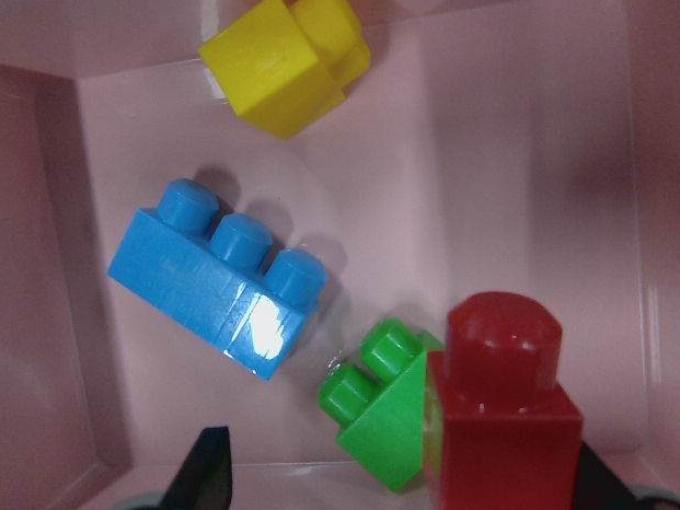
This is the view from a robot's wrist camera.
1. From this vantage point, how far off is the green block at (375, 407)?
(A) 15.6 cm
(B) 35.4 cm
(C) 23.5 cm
(C)
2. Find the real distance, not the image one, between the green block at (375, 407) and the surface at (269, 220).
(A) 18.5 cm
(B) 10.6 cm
(B)
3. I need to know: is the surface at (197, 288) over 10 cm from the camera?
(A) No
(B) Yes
(B)
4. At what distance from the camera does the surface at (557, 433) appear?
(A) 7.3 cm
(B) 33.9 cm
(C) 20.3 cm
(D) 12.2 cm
(D)
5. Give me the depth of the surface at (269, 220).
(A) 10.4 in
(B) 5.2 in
(A)
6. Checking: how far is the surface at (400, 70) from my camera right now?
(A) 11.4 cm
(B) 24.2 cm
(B)
